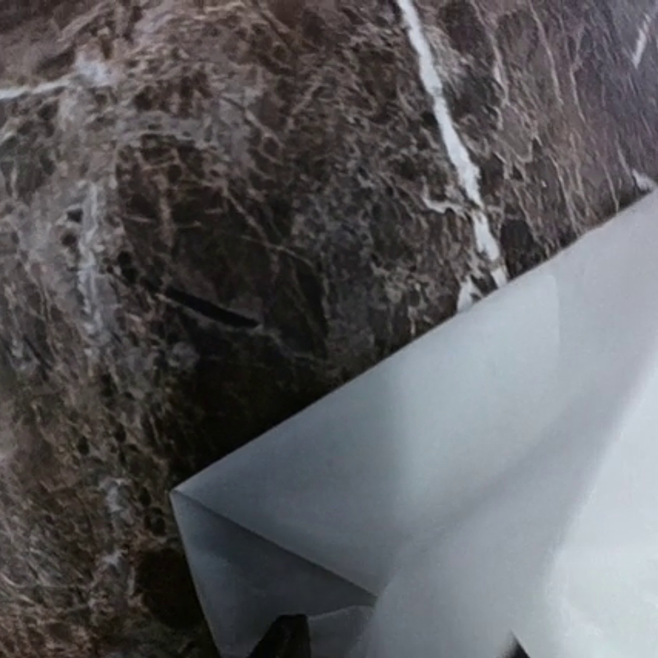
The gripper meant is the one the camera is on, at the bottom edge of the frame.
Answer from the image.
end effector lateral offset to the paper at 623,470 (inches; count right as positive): 2.9
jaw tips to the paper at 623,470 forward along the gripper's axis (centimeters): 6.2
